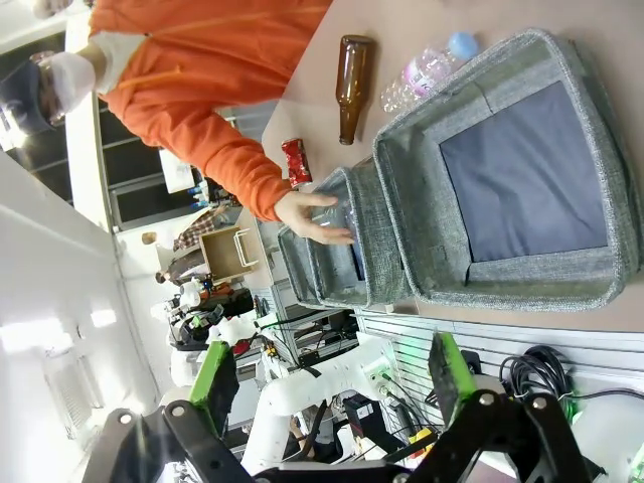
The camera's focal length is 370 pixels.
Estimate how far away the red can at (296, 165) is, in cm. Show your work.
Actual span: about 11.5 cm
Opposite edges: (290, 140), (301, 183)
Span in pixels = sqrt((301 - 290)^2 + (183 - 140)^2) = 44 px
Depth = focal length * actual span / span in pixels = 370 * 11.5 / 44 = 96.7 cm
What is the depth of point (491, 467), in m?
0.63
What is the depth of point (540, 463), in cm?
7.5
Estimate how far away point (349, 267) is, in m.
0.79
